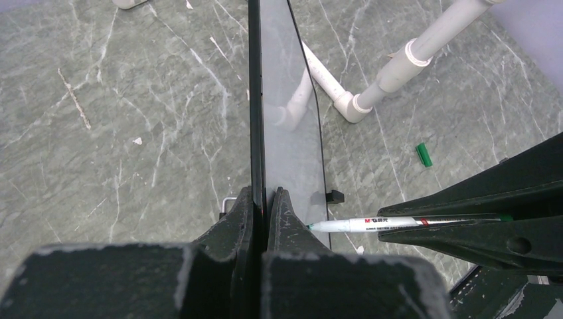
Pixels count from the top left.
(1) Need to know how much deeper the spot at (469, 155) is than the spot at (255, 143). Use millimeters.
Solution: I'd say 383 millimetres.
(2) Can you estimate how far the spot at (352, 214) is from the spot at (255, 143), in millimeters?
Solution: Approximately 338 millimetres.
(3) Estimate the camera's range to the spot at (352, 214). Use millimeters.
Solution: The spot at (352, 214) sits about 434 millimetres away.
(4) Tell me which of the spot at (251, 222) and the spot at (60, 214) sits nearer to the lens.
Solution: I'd say the spot at (251, 222).
(5) Please tell me the depth of the spot at (334, 127) as seen from the camera. Use millimeters.
Solution: About 471 millimetres from the camera.
(6) Check whether the distance from the camera to the spot at (152, 155) exceeds 900 millimetres. Answer yes or no.
Solution: no
(7) Please estimate how far the spot at (251, 222) lies from the spot at (469, 155). Use millimeters.
Solution: That's roughly 544 millimetres.
